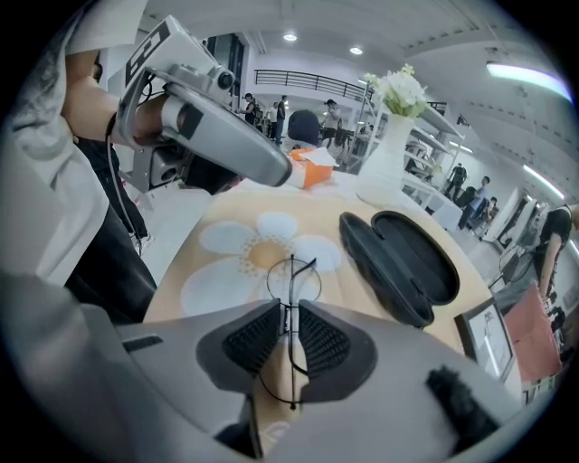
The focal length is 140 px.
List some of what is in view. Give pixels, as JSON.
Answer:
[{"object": "glasses", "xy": [291, 283]}]

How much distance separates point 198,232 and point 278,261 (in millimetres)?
118

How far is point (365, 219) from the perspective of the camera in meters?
0.246

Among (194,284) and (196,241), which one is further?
(196,241)

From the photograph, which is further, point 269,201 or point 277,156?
point 269,201

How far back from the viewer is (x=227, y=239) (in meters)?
0.165

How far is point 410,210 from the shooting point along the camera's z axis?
0.328 meters

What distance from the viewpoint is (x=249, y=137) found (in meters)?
0.073

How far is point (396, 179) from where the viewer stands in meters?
0.239

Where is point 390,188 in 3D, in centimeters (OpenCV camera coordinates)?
(21.5, -9.4, 25.0)

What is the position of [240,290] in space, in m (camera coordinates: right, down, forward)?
(-0.049, 0.056, 0.119)

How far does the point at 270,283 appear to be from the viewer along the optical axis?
0.425ft

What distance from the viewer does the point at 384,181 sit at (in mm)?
246

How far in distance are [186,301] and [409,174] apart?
2177 millimetres

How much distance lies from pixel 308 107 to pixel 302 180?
21.883 ft

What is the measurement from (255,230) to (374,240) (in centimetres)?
16.3

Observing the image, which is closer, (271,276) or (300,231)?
(271,276)

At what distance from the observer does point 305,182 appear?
0.303m
